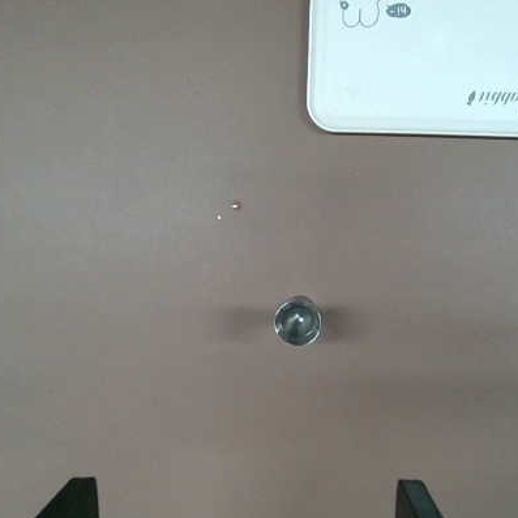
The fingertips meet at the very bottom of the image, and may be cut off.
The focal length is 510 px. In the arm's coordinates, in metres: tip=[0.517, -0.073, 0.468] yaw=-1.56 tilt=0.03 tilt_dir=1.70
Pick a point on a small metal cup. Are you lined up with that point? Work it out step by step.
Small metal cup: at (296, 316)
Where the gripper would land: (281, 334)
Offset right in the image ≈ 0.019 m
Offset up in the image ≈ 0.032 m
Image right, in the arm's axes = (cos(yaw), sin(yaw)) = (cos(-1.56), sin(-1.56)) = (0.011, -1.000)
Image up, in the arm's axes = (-sin(yaw), cos(yaw)) = (1.000, 0.011)
Move = offset right · image right + offset up · image up = 0.019 · (0.011, -1.000) + 0.032 · (1.000, 0.011) = (0.032, -0.019) m
Goal = tip + move = (0.517, -0.073) + (0.032, -0.019) = (0.549, -0.092) m
Distance to move = √(0.032² + (-0.019)²) = 0.037 m
Lined up (within 0.02 m)? 0.037 ≥ 0.02, so no
